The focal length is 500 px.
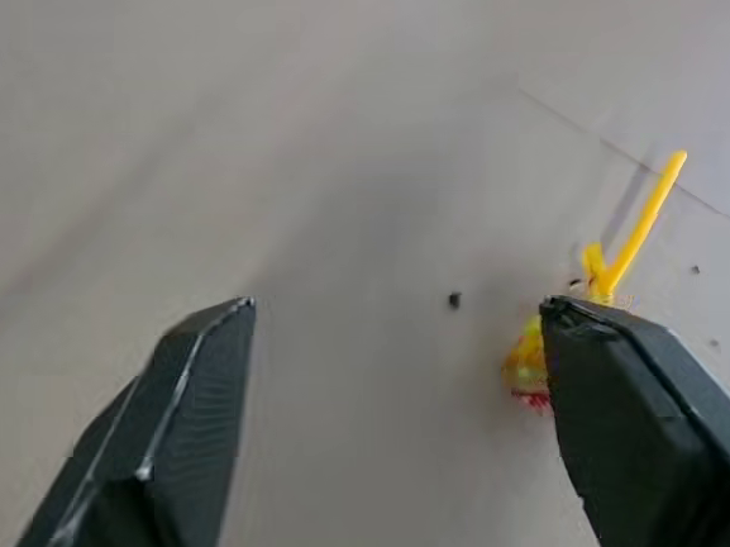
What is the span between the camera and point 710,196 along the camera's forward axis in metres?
0.169

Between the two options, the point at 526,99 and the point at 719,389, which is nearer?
the point at 719,389

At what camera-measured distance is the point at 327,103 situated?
162 mm

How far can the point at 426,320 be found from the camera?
13.4cm

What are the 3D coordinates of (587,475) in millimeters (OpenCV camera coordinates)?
(35, 32, 78)

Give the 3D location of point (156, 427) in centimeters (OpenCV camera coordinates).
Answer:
(-2.6, 1.9, 6.0)

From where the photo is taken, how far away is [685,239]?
160 millimetres

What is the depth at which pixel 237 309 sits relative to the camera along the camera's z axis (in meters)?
0.091

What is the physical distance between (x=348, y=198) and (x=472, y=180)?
0.041 meters

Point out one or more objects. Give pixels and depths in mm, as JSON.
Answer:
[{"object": "small yellow scrap", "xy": [609, 275], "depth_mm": 149}]

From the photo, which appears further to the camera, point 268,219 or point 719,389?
point 268,219

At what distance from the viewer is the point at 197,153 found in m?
0.146

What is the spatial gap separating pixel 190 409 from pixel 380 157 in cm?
10.9

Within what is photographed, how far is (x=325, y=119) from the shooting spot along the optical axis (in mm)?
159

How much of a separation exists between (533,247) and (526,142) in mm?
41

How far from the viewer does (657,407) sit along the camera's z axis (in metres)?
0.064
